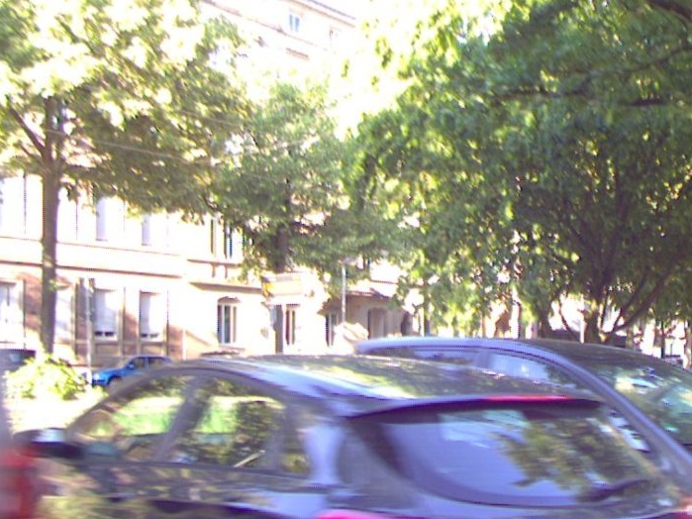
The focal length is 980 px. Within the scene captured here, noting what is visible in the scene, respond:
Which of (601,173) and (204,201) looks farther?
(204,201)

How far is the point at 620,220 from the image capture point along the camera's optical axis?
60.7ft

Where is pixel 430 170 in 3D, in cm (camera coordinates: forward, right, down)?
(1699, 145, -144)

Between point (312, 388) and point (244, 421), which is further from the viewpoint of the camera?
point (244, 421)

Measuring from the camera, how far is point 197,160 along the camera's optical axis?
26.1m

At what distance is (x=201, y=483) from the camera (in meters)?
3.60

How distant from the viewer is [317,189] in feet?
107

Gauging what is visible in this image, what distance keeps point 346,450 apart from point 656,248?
650 inches

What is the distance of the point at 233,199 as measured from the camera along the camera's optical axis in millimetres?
32990

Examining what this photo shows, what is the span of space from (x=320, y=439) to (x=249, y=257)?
38.3 m

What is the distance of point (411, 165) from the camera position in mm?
17480

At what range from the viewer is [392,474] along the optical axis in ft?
14.0

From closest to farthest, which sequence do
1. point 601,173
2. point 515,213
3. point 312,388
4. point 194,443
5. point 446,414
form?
point 446,414
point 312,388
point 194,443
point 515,213
point 601,173

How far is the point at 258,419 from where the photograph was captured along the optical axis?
3.66 metres

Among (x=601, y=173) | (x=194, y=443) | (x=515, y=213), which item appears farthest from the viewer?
(x=601, y=173)

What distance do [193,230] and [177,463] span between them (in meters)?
40.4

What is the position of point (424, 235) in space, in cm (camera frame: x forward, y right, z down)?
(1684, 134, -39)

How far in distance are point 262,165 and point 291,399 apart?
3047cm

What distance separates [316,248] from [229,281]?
503 inches

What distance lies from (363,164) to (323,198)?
48.4ft

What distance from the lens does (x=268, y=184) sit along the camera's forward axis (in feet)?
110

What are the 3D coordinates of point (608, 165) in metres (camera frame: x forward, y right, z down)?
(18.96, 5.04, -1.72)

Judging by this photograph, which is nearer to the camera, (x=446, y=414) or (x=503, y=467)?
(x=446, y=414)
